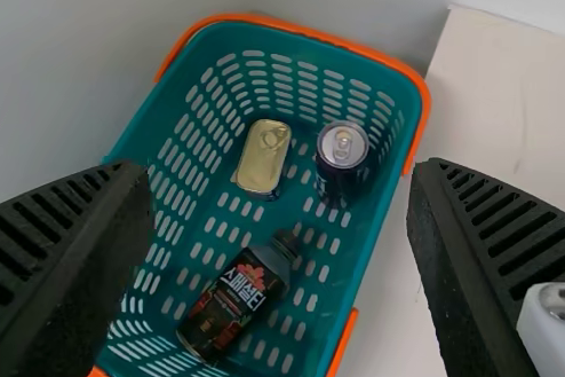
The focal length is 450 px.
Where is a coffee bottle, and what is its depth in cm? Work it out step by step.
Pixel: (240, 299)
Edges: (188, 350), (286, 245)
Span in pixels = sqrt((286 - 188)^2 + (350 - 245)^2) = 144 px
Actual span: about 15.1 cm
Distance from the camera = focal length * actual span / span in pixels = 450 * 15.1 / 144 = 47.2 cm
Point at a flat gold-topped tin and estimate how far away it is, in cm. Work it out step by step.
Pixel: (263, 158)
Edges: (251, 191), (276, 120)
Span in pixels = sqrt((276 - 251)^2 + (191 - 120)^2) = 75 px
Actual span: about 10.2 cm
Distance from the camera = focal length * actual span / span in pixels = 450 * 10.2 / 75 = 61.2 cm
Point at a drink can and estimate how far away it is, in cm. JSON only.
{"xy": [342, 144], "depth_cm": 47.0}
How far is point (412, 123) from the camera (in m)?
0.43
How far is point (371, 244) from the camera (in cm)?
36.9
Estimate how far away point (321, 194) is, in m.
0.56
